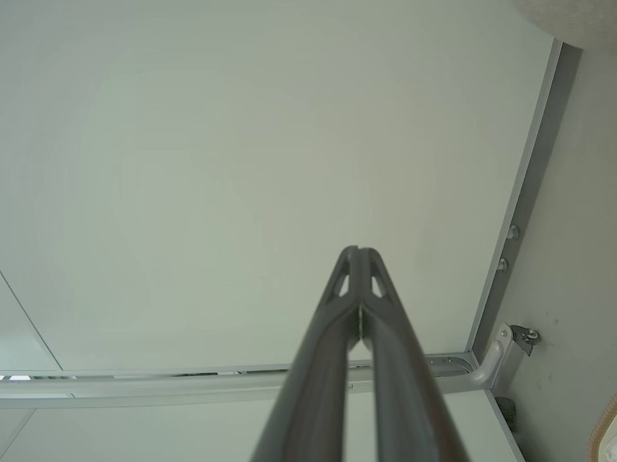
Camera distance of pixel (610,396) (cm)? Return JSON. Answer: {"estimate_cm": 46.9}
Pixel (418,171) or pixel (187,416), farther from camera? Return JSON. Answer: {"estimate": "pixel (187,416)"}
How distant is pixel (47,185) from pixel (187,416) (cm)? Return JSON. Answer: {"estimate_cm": 58.3}
